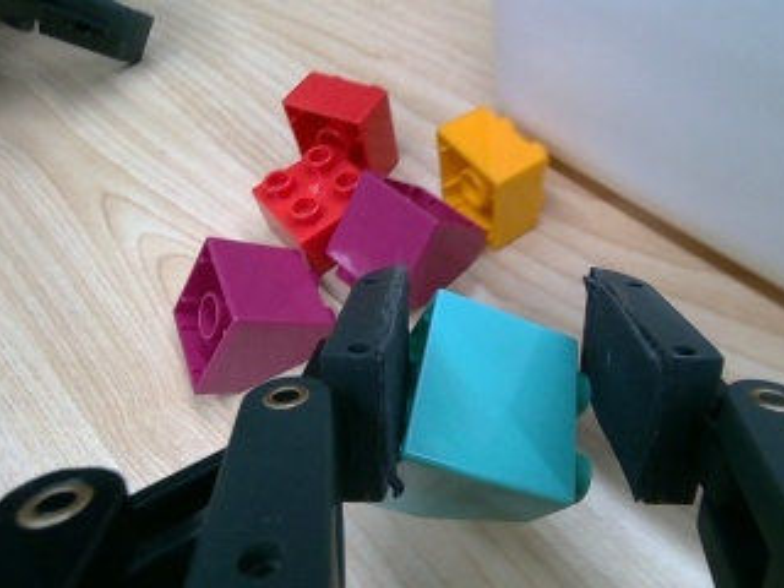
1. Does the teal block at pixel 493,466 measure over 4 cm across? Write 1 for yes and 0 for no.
0
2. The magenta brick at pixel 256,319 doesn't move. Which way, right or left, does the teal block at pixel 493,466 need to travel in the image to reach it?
left
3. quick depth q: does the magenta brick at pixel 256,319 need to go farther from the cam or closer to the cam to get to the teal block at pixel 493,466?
closer
